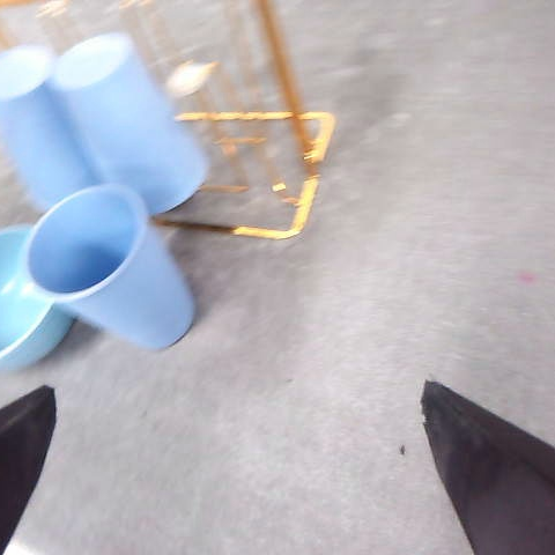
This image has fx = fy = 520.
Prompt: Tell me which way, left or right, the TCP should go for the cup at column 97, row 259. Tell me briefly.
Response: Easy: left.

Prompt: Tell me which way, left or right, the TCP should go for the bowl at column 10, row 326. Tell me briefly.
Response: Easy: left.

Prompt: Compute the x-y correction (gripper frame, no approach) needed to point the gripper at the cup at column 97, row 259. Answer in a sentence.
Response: Go 0.101 meters left and 0.051 meters down.

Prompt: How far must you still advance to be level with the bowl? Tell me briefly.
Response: Roughly 0.283 meters.

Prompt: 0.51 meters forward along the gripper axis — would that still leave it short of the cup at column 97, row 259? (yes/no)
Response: no

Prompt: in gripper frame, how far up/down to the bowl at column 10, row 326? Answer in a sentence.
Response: It's 0.123 meters down in the gripper's frame.

